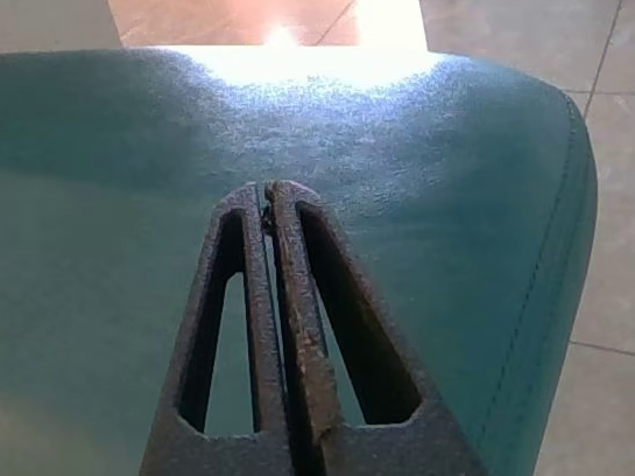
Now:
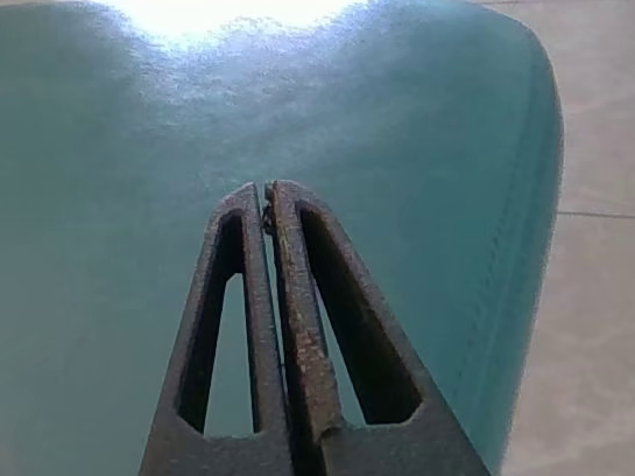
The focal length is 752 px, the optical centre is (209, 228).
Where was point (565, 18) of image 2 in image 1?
out of view
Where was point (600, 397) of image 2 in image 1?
out of view
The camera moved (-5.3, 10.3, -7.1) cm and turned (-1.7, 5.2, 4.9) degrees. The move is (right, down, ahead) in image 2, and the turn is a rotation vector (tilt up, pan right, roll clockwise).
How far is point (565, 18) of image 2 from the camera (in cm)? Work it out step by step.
In image 1: out of view, so can't triangulate
Depth by eye ≈ 137.2 cm
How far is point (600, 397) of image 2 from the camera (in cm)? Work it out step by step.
In image 1: out of view, so can't triangulate
Depth by eye ≈ 80.8 cm
